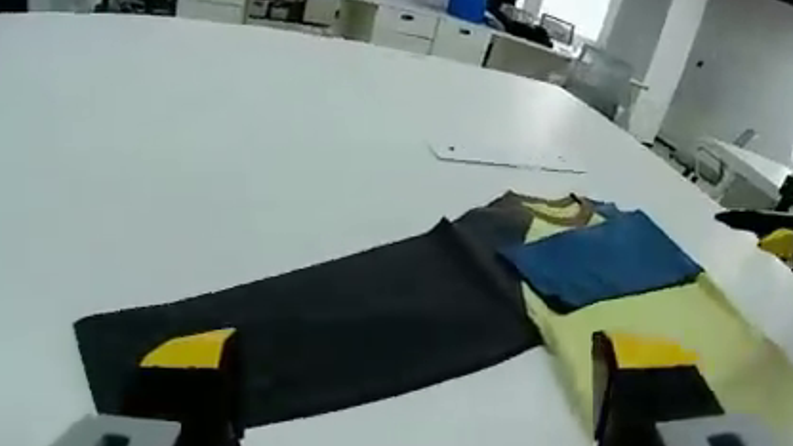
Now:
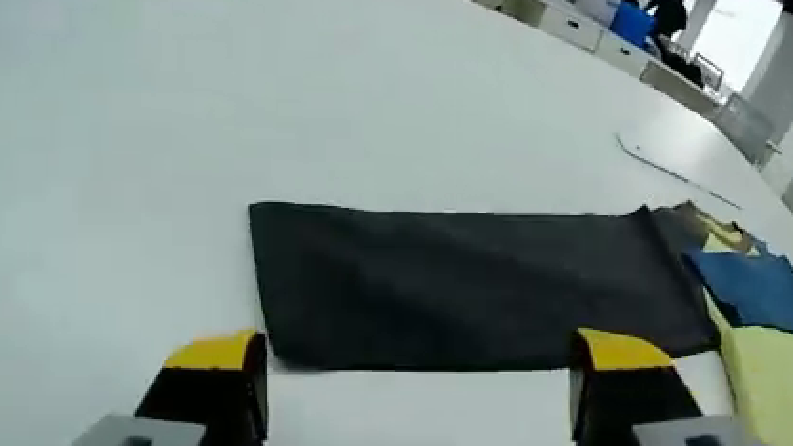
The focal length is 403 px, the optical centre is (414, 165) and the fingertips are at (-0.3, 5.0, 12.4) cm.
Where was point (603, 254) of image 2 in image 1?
[398, 283]
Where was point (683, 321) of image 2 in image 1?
[500, 325]
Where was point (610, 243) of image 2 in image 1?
[408, 268]
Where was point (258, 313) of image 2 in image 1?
[99, 409]
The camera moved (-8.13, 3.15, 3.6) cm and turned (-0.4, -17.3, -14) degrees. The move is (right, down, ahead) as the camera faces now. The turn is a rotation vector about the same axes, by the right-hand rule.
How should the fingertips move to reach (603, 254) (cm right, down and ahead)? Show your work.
Same point in image 1: (398, 283)
Lens distortion: too large to triangulate
Depth ≈ 26.5 cm
Right of the camera ≈ 13.7 cm
Down from the camera ≈ 6.5 cm
From the fingertips = (right, down, depth) − fingertips = (13.7, 6.5, 26.5) − (-0.3, 5.0, 12.4) = (14.0, 1.5, 14.1) cm
Between the fingers? no
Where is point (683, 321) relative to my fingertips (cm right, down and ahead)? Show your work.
Same point in image 1: (500, 325)
Lens distortion: too large to triangulate
Depth ≈ 22.9 cm
Right of the camera ≈ 19.6 cm
Down from the camera ≈ 11.4 cm
From the fingertips = (right, down, depth) − fingertips = (19.6, 11.4, 22.9) − (-0.3, 5.0, 12.4) = (19.9, 6.4, 10.5) cm
Between the fingers? no
